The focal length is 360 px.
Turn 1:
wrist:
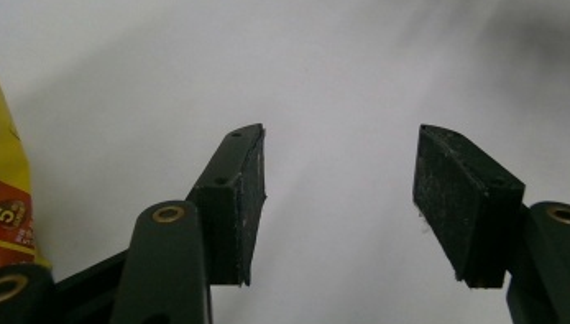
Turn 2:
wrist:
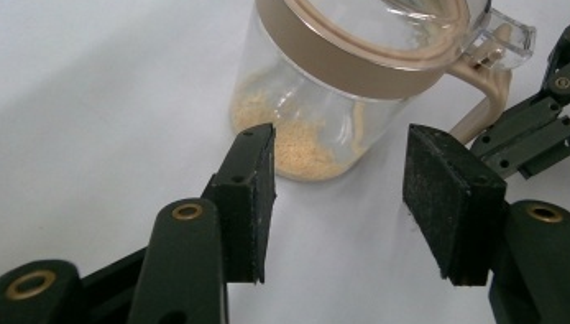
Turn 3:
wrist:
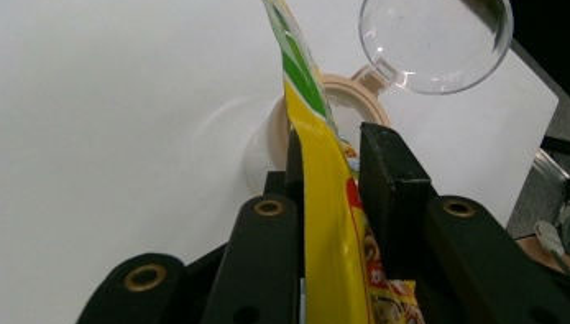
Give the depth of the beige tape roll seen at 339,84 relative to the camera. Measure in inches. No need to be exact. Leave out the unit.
9
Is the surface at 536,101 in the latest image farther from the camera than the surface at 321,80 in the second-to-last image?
yes
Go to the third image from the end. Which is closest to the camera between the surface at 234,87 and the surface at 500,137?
surface at 234,87
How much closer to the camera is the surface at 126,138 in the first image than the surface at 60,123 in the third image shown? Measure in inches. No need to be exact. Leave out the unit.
3
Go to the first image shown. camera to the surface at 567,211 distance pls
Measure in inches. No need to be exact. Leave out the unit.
3
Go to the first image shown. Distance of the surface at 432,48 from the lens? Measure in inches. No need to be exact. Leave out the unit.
9
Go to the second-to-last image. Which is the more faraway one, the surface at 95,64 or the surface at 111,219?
surface at 95,64
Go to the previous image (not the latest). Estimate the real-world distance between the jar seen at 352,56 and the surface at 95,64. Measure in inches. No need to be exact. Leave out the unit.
6
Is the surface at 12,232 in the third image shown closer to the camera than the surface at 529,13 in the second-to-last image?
yes
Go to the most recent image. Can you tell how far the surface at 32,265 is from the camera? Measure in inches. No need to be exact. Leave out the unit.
9
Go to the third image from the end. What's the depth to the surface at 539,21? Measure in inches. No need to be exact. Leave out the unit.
11
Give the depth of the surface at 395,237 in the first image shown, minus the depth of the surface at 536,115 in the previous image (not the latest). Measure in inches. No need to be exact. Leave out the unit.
2
